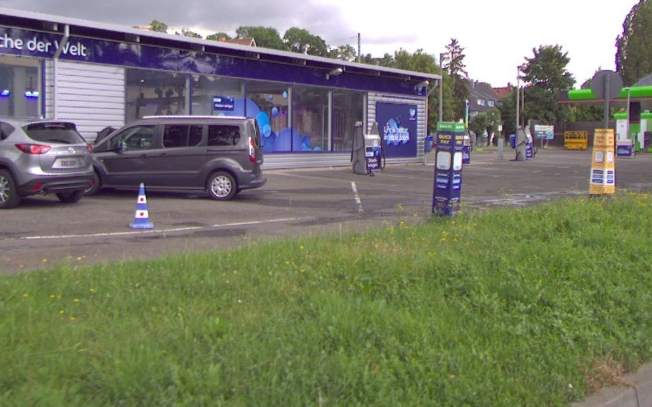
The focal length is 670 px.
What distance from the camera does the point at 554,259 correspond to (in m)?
6.38

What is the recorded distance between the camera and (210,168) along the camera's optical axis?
14449 millimetres

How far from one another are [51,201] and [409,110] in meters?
20.9

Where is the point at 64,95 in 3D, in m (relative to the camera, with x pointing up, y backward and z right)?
(2.69, -16.83, -6.82)

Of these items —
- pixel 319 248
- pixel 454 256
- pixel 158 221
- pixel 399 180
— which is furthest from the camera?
pixel 399 180

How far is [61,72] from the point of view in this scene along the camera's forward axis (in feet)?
54.7

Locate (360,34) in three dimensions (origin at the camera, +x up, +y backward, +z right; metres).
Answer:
(9.92, -41.06, 2.05)

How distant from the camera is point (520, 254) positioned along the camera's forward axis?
6831 millimetres

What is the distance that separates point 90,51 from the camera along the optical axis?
56.7ft

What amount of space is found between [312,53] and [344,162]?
5025 millimetres

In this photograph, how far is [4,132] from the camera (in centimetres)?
1178

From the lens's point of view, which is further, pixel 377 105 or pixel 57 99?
pixel 377 105

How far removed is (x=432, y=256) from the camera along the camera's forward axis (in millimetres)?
6459

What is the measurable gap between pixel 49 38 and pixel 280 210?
8.26 metres

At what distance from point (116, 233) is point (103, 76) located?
9.92 meters

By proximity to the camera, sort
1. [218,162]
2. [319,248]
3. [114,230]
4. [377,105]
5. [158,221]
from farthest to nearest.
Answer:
1. [377,105]
2. [218,162]
3. [158,221]
4. [114,230]
5. [319,248]

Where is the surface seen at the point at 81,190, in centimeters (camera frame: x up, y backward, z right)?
(23, -1288, -483)

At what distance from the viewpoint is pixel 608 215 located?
369 inches

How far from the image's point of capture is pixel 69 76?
55.4 ft

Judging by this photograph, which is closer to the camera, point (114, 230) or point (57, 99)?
point (114, 230)

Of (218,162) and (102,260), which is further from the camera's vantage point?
(218,162)

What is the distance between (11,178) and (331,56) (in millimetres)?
15409

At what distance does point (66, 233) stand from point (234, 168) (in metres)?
5.83
